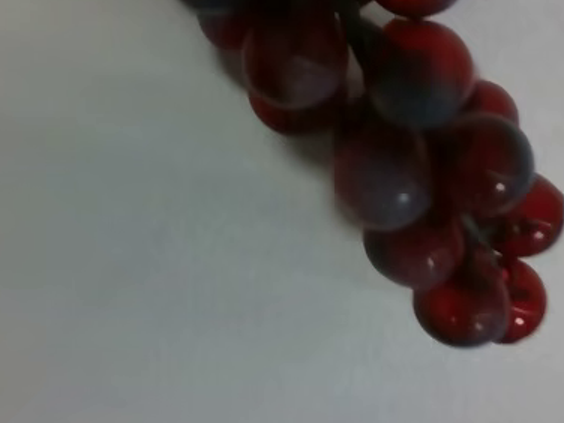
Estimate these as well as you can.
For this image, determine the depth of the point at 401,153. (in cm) 15.5 centimetres.
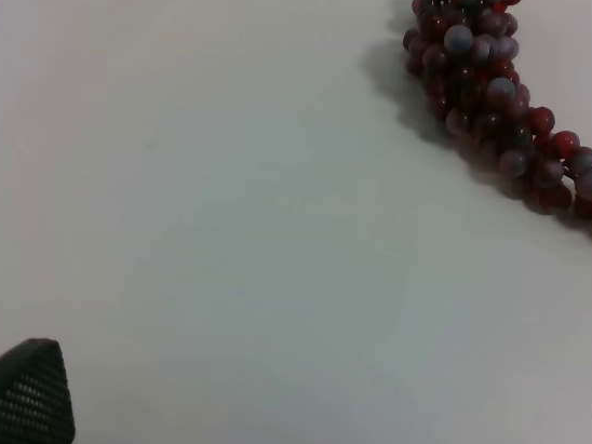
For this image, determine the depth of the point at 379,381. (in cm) 36.9 centimetres.
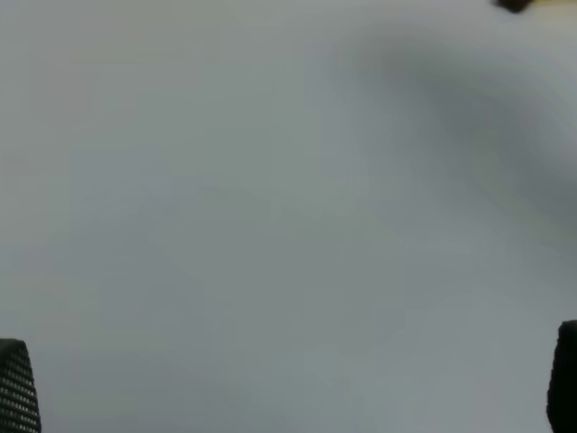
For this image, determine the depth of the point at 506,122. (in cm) 50.4 centimetres.
